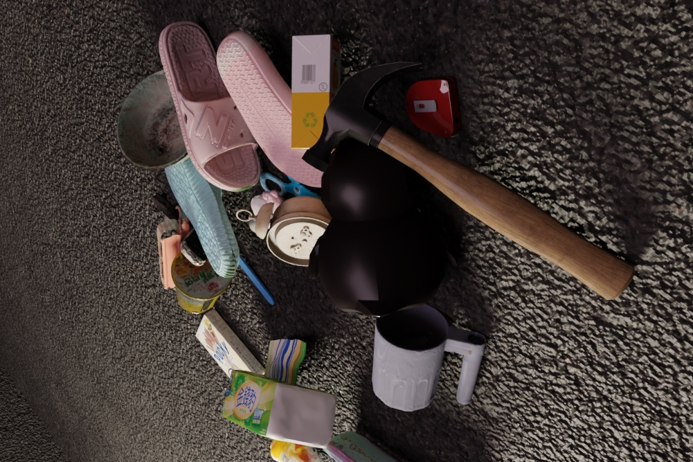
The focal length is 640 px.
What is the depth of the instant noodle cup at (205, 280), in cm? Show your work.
Edge pixels: (173, 260), (221, 295)
True span parallel to the image plane ≈ 9.9 cm
Span in the image = √((221 - 173)² + (295 - 260)²) = 59 px
Distance from the camera = focal length × true span / span in the image = 640 × 9.9 / 59 = 107.4 cm
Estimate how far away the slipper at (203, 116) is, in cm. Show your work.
Edge pixels: (167, 25), (242, 190)
True span parallel to the image plane ≈ 23.8 cm
Span in the image = √((242 - 167)² + (190 - 25)²) = 181 px
Distance from the camera = focal length × true span / span in the image = 640 × 23.8 / 181 = 84.2 cm
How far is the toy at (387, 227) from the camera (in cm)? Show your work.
Edge pixels: (373, 147), (374, 316)
True span parallel to the image plane ≈ 17.8 cm
Span in the image = √((374 - 373)² + (316 - 147)²) = 169 px
Distance from the camera = focal length × true span / span in the image = 640 × 17.8 / 169 = 67.4 cm
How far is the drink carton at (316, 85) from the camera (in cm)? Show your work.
Edge pixels: (310, 35), (310, 148)
True span parallel to the image plane ≈ 12.1 cm
Span in the image = 148 - 35 = 113 px
Distance from the camera = focal length × true span / span in the image = 640 × 12.1 / 113 = 68.5 cm
